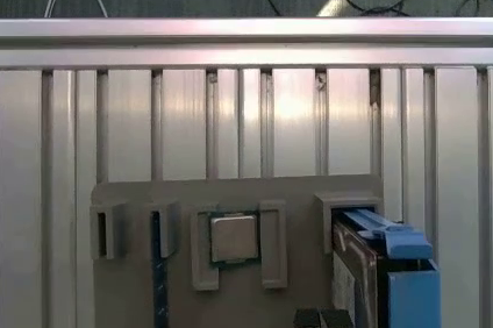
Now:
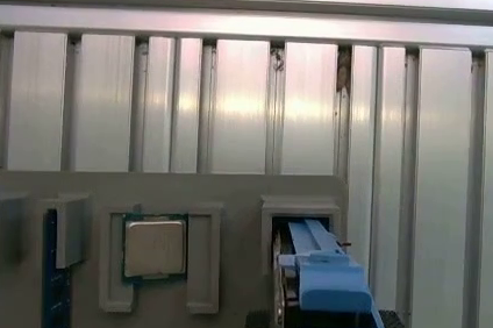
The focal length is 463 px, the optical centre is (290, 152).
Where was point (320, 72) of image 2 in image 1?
[356, 91]
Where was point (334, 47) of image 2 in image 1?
[366, 70]
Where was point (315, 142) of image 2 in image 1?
[355, 147]
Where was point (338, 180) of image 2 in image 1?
[376, 178]
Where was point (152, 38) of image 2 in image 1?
[220, 70]
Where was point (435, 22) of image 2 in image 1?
[446, 46]
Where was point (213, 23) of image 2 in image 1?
[267, 56]
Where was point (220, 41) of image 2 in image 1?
[274, 70]
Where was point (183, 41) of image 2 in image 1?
[244, 71]
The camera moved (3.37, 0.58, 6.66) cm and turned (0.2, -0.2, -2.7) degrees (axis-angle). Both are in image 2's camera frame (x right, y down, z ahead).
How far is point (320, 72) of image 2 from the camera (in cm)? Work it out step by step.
In image 1: (356, 91)
Lens distortion: small
Corrected for the turn = (356, 91) rotated by (-0.2, 0.2, 2.7) degrees = (360, 96)
Disparity in x = 360 - 320 = 40 px
Pixels from centre = 360 - 290 = 70 px
Depth = (focal length * move right - pixels from centre * move ahead) / disparity = (463 * 3.37 - 70 * 6.66) / 40 = (1560.31 - 466.2) / 40 = 1094.11 / 40 = 27.4 cm
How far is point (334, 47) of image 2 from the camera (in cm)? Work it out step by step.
In image 1: (366, 70)
Lens distortion: small
Corrected for the turn = (366, 70) rotated by (-0.2, 0.2, 2.7) degrees = (371, 75)
Disparity in x = 371 - 334 = 37 px
Pixels from centre = 371 - 290 = 81 px
Depth = (focal length * move right - pixels from centre * move ahead) / disparity = (463 * 3.37 - 81 * 6.66) / 37 = (1560.31 - 539.46) / 37 = 1020.85 / 37 = 27.6 cm
